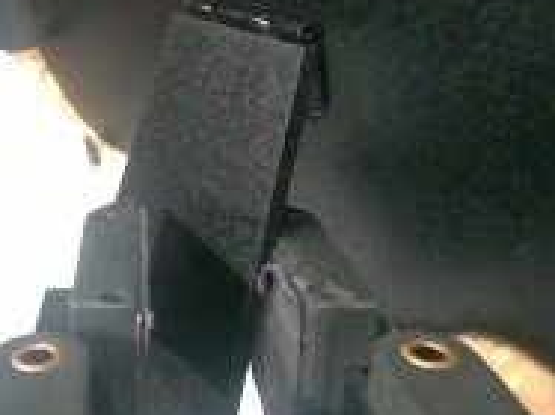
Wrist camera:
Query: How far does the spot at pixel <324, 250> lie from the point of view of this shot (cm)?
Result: 9.1 cm
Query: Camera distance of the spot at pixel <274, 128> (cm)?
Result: 9.6 cm
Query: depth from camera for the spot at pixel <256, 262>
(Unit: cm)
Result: 9.5 cm
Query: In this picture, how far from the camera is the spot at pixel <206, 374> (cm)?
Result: 9.6 cm
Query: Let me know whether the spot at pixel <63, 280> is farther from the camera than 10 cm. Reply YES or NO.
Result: YES
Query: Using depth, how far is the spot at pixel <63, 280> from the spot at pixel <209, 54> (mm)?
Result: 124 mm
